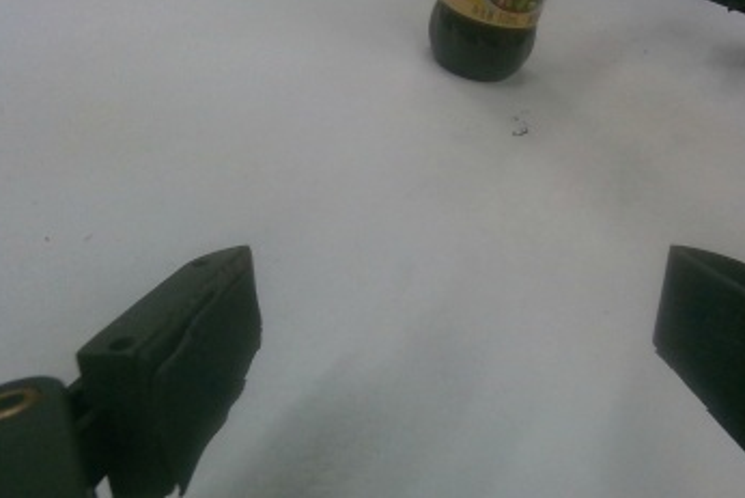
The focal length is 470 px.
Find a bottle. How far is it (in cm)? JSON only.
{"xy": [485, 14], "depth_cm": 25.2}
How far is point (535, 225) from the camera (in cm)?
20.6
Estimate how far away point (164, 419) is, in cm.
6.2
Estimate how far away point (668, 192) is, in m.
0.243
